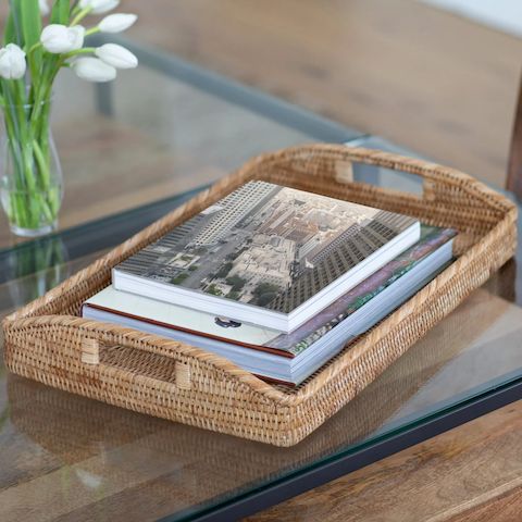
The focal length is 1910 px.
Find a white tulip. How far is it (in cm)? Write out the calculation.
Position in the image: (94, 70)
Edge pixels: (72, 64), (115, 75)
Span in pixels = sqrt((115 - 72)^2 + (75 - 64)^2) = 44 px
Actual span: about 5.4 cm
Depth = focal length * actual span / span in pixels = 1910 * 5.4 / 44 = 234.4 cm
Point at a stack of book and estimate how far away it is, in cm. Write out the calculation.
Position in the image: (275, 276)
Edge pixels: (83, 309), (451, 253)
Span in pixels = sqrt((451 - 83)^2 + (309 - 253)^2) = 372 px
Actual span: about 41.2 cm
Depth = focal length * actual span / span in pixels = 1910 * 41.2 / 372 = 211.5 cm
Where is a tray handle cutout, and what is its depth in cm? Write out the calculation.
Position in the image: (137, 362)
Edge pixels: (82, 348), (191, 378)
Span in pixels = sqrt((191 - 82)^2 + (378 - 348)^2) = 113 px
Actual span: about 12.1 cm
Depth = focal length * actual span / span in pixels = 1910 * 12.1 / 113 = 204.5 cm
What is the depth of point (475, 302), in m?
2.272
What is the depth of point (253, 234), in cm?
219.4
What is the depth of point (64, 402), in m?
2.054
